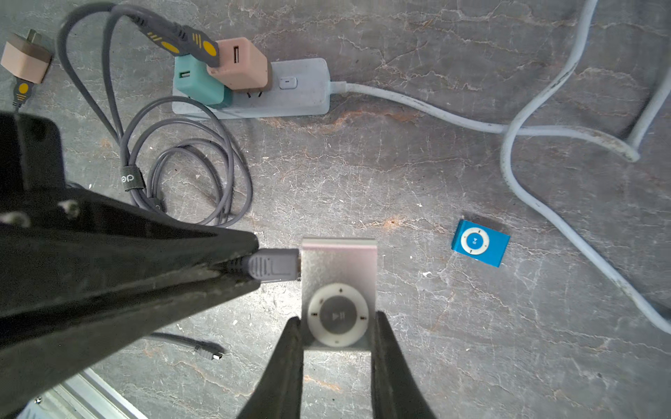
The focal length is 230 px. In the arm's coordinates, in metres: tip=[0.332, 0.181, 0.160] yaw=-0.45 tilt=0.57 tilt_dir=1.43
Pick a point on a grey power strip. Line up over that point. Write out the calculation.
Grey power strip: pixel (301, 90)
Going straight down, the gripper lands at: (332, 336)
Gap right in the picture ≈ -0.052 m
Gap up in the picture ≈ 0.161 m
Picture right, in the arm's axes = (cos(yaw), sin(yaw)) = (cos(-0.45), sin(-0.45)) = (0.900, -0.435)
Picture up, in the arm's axes = (-sin(yaw), cos(yaw)) = (0.435, 0.900)
Move = gap right × picture right + gap up × picture up = -0.052 × (0.900, -0.435) + 0.161 × (0.435, 0.900) = (0.023, 0.168) m
New position = tip + move = (0.332, 0.181) + (0.023, 0.168) = (0.355, 0.349) m
Length of the move = √(0.023² + 0.168²) = 0.170 m
Lined up already (within 0.02 m)? 0.170 ≥ 0.02, so no
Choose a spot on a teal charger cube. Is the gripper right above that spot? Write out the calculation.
Teal charger cube: pixel (196, 83)
Going straight down, the gripper lands at: (332, 336)
Gap right in the picture ≈ -0.133 m
Gap up in the picture ≈ 0.153 m
Picture right, in the arm's axes = (cos(yaw), sin(yaw)) = (cos(-0.45), sin(-0.45)) = (0.900, -0.435)
Picture up, in the arm's axes = (-sin(yaw), cos(yaw)) = (0.435, 0.900)
Move = gap right × picture right + gap up × picture up = -0.133 × (0.900, -0.435) + 0.153 × (0.435, 0.900) = (-0.053, 0.196) m
New position = tip + move = (0.332, 0.181) + (-0.053, 0.196) = (0.279, 0.377) m
Length of the move = √((-0.053)² + 0.196²) = 0.203 m
Lined up (within 0.02 m)? 0.203 ≥ 0.02, so no
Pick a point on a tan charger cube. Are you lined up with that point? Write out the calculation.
Tan charger cube: pixel (239, 65)
Going straight down, the gripper lands at: (332, 336)
Gap right in the picture ≈ -0.090 m
Gap up in the picture ≈ 0.162 m
Picture right, in the arm's axes = (cos(yaw), sin(yaw)) = (cos(-0.45), sin(-0.45)) = (0.900, -0.435)
Picture up, in the arm's axes = (-sin(yaw), cos(yaw)) = (0.435, 0.900)
Move = gap right × picture right + gap up × picture up = -0.090 × (0.900, -0.435) + 0.162 × (0.435, 0.900) = (-0.011, 0.185) m
New position = tip + move = (0.332, 0.181) + (-0.011, 0.185) = (0.321, 0.366) m
Length of the move = √((-0.011)² + 0.185²) = 0.185 m
Lined up (within 0.02 m)? 0.185 ≥ 0.02, so no
